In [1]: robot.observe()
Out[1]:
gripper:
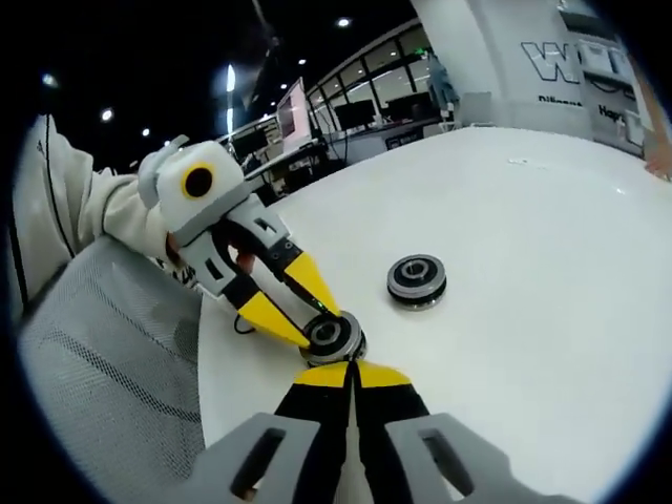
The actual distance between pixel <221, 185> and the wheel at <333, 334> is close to 12.3cm.
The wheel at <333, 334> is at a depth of 12.8cm.
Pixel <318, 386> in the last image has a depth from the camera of 7.7cm.
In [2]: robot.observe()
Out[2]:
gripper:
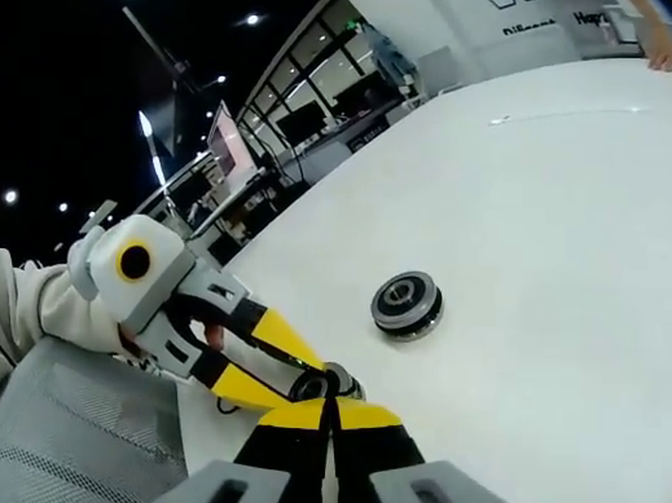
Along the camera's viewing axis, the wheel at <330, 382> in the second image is 13.0cm out.
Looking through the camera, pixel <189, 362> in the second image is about 13.6cm away.
